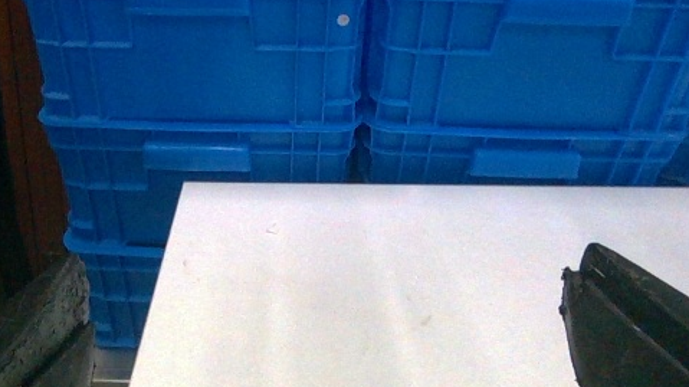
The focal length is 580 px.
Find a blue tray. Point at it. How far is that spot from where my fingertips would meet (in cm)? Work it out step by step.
Where the fingertips would meet: pixel (332, 276), depth ≈ 10.0 cm
Blue tray: pixel (177, 7), depth ≈ 48.5 cm
Ahead = object depth - fingertip depth = 48.5 - 10.0 = 38.5 cm
Right of the fingertips ≈ -9.6 cm
Down from the fingertips ≈ -13.7 cm
Straight-line distance = √(ahead² + right² + down²) = √(38.5² + (-9.6)² + (-13.7)²) = 42.0 cm
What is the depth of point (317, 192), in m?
0.558
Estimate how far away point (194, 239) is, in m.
0.497
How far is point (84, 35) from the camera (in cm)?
51.2
